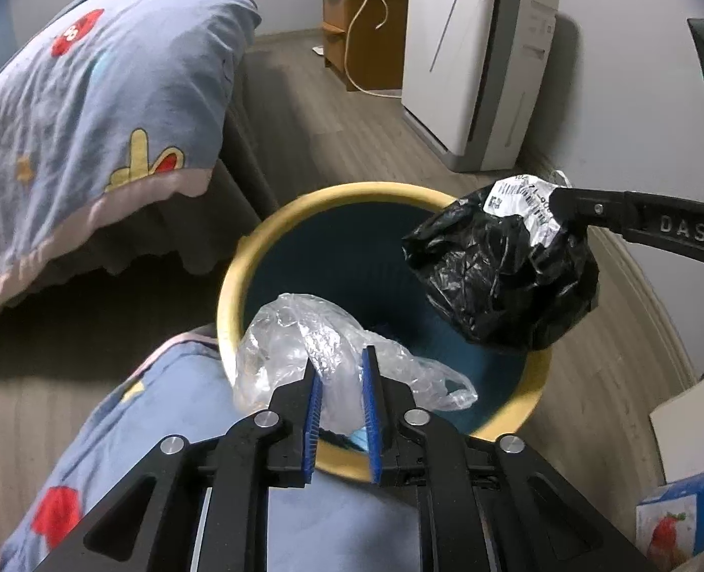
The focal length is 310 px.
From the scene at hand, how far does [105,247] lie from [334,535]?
42.9cm

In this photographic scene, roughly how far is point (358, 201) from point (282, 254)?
0.298ft

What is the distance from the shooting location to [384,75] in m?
1.06

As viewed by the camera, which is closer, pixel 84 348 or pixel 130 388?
pixel 130 388

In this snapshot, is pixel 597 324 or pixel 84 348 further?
pixel 597 324

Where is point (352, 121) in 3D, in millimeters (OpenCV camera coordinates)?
(5, -548, 935)

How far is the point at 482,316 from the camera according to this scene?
0.14m

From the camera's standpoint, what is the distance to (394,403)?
0.09m

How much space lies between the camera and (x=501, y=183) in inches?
7.14

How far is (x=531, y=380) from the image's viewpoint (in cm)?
18.6

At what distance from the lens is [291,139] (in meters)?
0.86

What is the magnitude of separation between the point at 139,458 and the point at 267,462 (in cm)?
19.2

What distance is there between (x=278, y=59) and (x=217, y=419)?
6.737ft

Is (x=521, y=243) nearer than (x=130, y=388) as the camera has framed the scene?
Yes

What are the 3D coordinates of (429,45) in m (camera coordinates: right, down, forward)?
(0.213, -0.649, 0.638)

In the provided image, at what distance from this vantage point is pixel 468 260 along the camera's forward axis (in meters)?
0.16

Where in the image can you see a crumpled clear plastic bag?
[305, 338]

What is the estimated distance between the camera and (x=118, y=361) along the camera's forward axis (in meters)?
0.44
